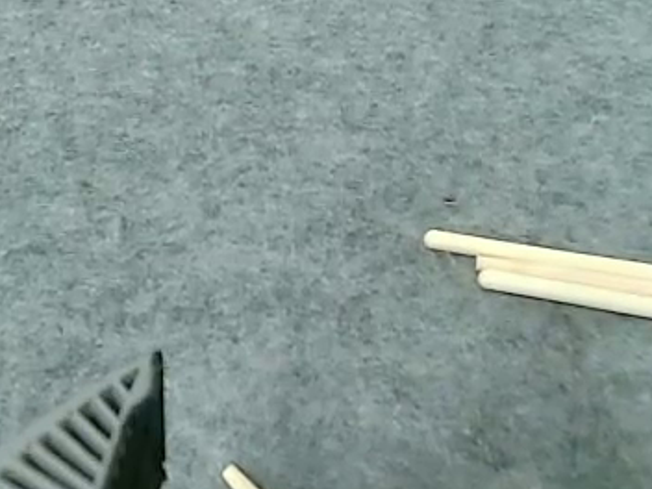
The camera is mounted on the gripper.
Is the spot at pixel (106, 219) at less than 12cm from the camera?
no

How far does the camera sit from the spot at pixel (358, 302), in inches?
approximately 8.9in

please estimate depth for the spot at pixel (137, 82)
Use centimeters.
approximately 27.5cm

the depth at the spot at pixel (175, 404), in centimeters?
approximately 20.5cm

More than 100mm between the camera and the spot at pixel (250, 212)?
yes

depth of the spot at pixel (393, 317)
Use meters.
approximately 0.225m

